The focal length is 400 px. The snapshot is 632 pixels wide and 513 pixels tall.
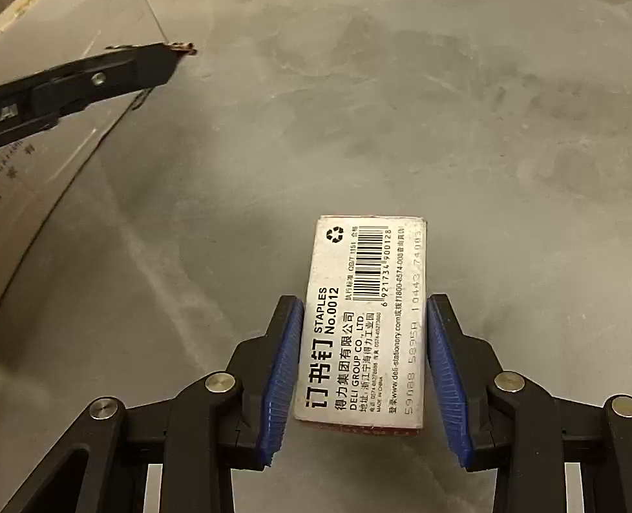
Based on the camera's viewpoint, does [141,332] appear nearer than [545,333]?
No

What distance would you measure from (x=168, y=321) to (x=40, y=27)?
0.673 feet

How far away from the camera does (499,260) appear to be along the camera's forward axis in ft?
0.494

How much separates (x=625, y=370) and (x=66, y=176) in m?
0.345

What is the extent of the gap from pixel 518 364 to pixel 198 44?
33.5cm

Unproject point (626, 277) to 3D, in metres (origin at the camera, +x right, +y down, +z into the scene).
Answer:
(0.126, 0.013, 0.128)

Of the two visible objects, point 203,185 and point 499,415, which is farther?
point 203,185

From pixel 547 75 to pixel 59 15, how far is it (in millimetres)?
317

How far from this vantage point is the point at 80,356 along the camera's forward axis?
186 mm

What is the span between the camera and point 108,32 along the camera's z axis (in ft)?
0.753

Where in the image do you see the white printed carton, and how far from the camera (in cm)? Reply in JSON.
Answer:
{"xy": [66, 150], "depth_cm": 24.2}

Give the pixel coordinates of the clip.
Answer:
(184, 50)

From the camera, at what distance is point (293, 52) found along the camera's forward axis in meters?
0.258

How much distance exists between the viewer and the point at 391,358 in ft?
0.357

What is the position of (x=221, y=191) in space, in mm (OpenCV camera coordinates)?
(-51, -34, 210)

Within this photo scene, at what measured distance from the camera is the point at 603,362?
0.119 meters

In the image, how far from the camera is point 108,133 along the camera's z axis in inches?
10.83

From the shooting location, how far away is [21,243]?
232mm

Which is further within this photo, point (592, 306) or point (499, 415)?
point (592, 306)
